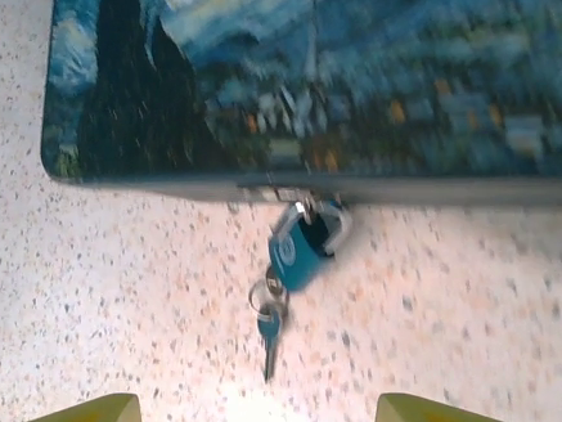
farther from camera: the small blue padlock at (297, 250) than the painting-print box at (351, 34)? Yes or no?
Yes.

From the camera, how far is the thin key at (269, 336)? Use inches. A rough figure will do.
Around 8 inches.

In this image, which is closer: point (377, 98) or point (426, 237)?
Point (377, 98).

